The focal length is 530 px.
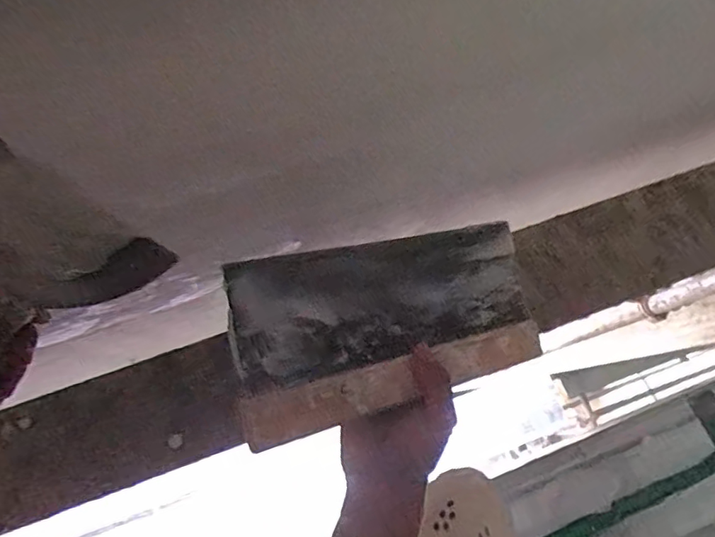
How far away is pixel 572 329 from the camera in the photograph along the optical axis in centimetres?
162.3

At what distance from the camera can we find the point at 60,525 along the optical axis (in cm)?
150.6

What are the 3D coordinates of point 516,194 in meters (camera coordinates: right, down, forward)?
(0.283, -0.132, 0.940)

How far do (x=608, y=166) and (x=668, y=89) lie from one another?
0.177 metres

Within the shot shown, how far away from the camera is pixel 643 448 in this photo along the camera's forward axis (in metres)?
0.589

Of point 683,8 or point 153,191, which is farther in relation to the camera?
point 683,8

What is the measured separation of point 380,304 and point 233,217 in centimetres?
34.9

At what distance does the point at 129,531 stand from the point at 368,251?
105.27 inches

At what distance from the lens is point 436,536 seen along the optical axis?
503 millimetres

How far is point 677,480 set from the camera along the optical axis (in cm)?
58.4

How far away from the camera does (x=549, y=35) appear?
0.605m

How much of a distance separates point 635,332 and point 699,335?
0.272m

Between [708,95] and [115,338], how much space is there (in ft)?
3.757

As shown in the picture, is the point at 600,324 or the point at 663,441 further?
the point at 600,324

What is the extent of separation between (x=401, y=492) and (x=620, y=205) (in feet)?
1.930

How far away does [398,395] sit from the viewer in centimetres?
35.9

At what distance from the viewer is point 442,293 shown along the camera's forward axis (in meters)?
0.403

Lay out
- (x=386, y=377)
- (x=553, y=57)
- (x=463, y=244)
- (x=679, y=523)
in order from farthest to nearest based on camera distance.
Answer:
(x=553, y=57)
(x=679, y=523)
(x=463, y=244)
(x=386, y=377)

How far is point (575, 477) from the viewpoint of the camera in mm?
580

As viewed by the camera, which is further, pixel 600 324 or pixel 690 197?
pixel 600 324

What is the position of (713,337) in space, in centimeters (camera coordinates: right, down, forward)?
(114.2, 22.1, 169.2)

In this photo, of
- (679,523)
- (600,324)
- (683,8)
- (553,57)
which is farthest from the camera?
(600,324)

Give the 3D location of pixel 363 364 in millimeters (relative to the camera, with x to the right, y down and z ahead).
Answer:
(4, 65, 359)
